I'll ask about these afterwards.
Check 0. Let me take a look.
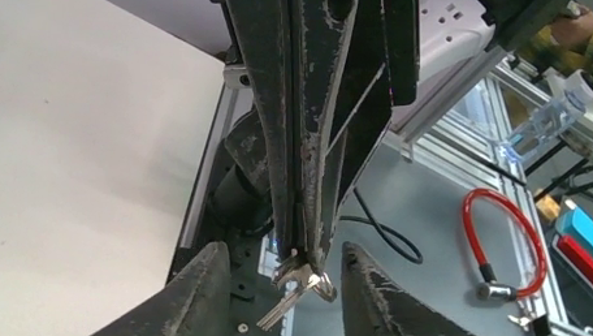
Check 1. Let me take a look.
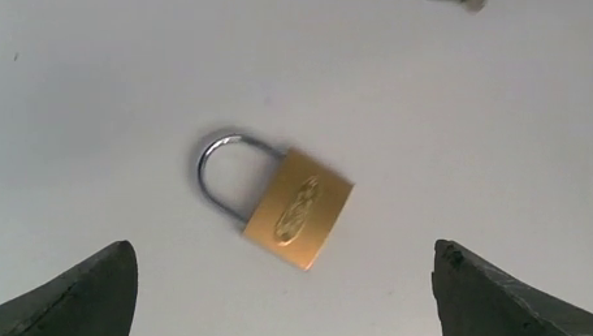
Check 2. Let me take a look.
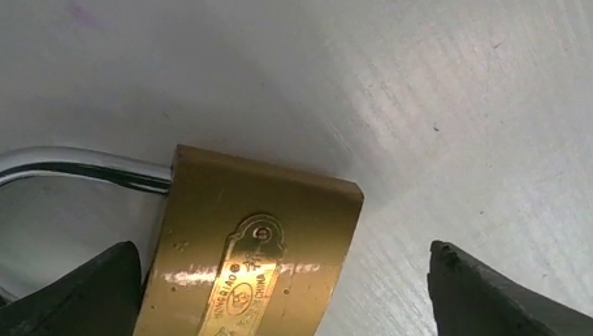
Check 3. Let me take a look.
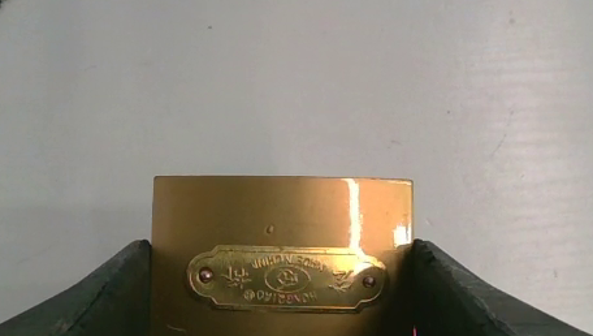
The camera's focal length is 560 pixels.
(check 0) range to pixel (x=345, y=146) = 7.8 inches
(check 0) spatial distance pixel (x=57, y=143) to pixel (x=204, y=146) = 6.5 inches
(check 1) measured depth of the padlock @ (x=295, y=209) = 14.3 inches
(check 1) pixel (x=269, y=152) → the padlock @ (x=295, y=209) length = 1.8 inches
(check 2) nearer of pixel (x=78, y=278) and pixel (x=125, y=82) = Pixel (x=78, y=278)
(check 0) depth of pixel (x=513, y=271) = 32.4 inches
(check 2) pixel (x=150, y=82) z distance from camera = 5.4 inches
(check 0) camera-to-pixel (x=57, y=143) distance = 21.2 inches
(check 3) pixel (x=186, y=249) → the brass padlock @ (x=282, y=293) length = 1.0 inches
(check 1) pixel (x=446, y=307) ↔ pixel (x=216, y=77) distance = 11.0 inches
